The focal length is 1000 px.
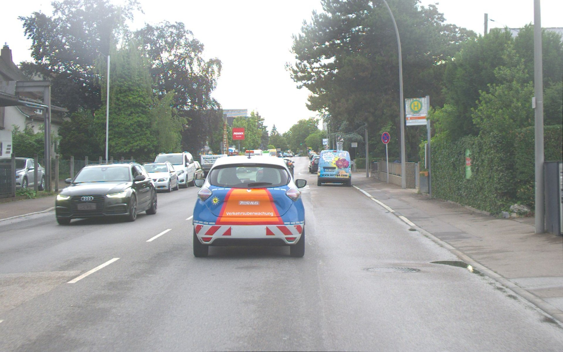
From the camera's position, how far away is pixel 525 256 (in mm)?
15145

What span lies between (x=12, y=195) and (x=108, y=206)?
447 inches

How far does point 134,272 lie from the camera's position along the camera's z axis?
43.0ft

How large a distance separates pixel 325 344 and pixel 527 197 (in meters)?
15.9

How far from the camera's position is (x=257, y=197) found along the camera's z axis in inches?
566

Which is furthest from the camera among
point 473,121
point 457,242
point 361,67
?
point 361,67

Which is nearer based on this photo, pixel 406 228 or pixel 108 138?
pixel 406 228

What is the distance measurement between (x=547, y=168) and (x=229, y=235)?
22.6 feet

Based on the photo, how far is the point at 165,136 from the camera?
208ft

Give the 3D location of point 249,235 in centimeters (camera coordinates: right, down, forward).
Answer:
(-42, 89, 1435)

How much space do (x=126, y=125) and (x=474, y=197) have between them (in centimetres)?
3729

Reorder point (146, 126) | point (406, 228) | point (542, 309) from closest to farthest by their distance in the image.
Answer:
point (542, 309)
point (406, 228)
point (146, 126)

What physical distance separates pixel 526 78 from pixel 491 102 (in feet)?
3.28

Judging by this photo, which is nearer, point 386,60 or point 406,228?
point 406,228

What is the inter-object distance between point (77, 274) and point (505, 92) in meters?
13.2

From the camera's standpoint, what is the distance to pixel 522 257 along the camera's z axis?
1514cm

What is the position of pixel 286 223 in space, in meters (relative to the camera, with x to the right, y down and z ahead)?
(0.09, 0.73, 14.33)

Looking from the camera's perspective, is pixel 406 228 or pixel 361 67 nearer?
pixel 406 228

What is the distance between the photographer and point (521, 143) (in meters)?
22.9

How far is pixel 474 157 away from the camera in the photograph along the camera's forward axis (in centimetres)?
2792

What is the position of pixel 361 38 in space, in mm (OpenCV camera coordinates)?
(4577, -7360, 55771)

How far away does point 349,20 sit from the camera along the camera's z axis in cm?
5359

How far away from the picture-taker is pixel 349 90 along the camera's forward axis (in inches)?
2138
